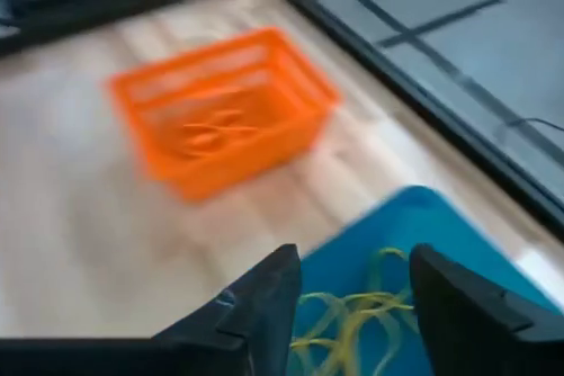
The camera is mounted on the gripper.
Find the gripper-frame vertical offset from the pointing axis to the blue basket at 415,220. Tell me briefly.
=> It's 45 millimetres down.
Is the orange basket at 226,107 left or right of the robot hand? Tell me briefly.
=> That's left.
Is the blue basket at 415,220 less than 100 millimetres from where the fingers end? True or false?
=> False.
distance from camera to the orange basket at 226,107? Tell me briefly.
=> About 343 millimetres.
